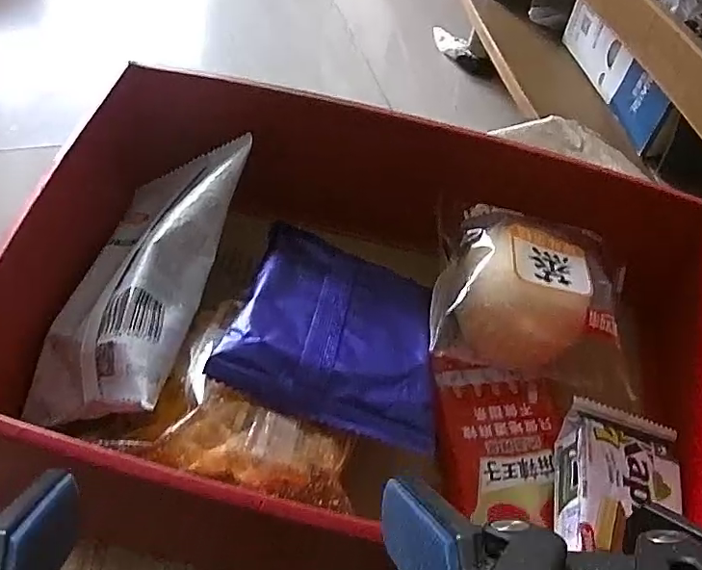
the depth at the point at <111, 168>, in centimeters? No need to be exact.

approximately 29 cm

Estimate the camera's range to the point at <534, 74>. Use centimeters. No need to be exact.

approximately 79 cm

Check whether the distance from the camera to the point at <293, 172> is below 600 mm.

yes

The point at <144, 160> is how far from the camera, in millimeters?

approximately 314 mm

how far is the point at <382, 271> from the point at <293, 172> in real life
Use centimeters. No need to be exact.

approximately 6 cm

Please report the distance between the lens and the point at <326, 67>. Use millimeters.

approximately 953 mm

